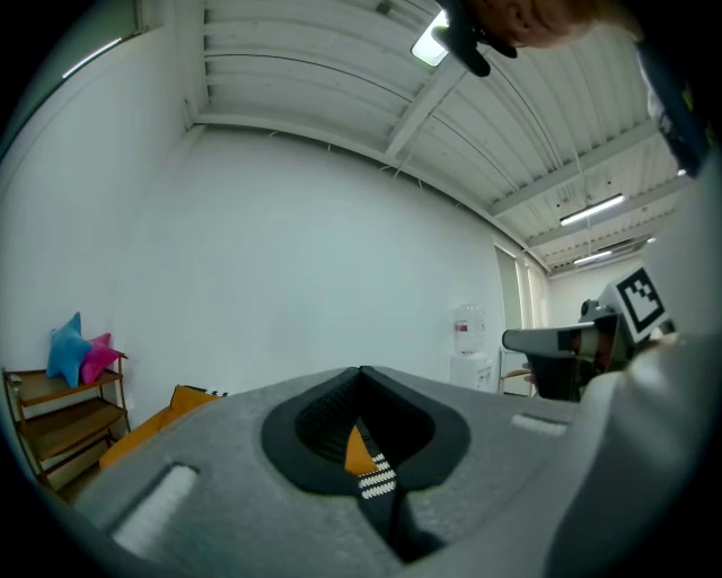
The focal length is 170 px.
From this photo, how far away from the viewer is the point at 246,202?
0.98m

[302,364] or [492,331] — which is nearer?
[302,364]

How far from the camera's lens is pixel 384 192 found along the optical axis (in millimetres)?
1488

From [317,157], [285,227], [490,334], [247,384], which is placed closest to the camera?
[247,384]

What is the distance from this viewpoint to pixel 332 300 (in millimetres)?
1102

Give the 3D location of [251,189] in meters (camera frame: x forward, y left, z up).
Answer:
(1.006, 0.800, 0.715)

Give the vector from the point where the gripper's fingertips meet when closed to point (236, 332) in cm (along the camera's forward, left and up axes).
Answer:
(72.4, 72.6, -20.5)

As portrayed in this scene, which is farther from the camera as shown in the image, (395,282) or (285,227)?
(395,282)

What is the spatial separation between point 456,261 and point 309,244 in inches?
59.60

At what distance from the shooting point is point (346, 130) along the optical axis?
120.9cm

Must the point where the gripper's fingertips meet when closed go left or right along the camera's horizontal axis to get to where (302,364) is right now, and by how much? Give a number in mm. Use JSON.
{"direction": "left", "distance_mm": 362}

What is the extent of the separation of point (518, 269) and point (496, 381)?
8.180 feet

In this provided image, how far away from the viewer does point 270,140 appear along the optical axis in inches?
44.28

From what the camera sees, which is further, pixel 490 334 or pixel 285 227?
pixel 490 334

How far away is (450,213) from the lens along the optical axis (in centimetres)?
187.0

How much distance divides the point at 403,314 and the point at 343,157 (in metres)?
1.54

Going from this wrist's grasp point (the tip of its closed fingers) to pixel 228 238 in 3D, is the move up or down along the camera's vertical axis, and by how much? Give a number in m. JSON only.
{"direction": "up", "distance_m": 0.364}

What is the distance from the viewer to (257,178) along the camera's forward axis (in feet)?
3.40

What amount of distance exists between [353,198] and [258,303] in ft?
3.56

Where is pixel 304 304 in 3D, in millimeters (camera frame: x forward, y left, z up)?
(1027, 357, -104)

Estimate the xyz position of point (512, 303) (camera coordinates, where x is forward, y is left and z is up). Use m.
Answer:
(2.348, -2.592, -0.267)

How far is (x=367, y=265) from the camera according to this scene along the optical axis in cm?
125.7

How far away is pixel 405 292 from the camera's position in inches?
53.07

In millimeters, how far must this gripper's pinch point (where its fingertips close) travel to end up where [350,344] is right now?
1037

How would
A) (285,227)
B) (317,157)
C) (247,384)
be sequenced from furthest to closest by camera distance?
(317,157) > (285,227) > (247,384)

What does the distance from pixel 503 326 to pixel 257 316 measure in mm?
2834

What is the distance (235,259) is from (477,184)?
8.717 ft
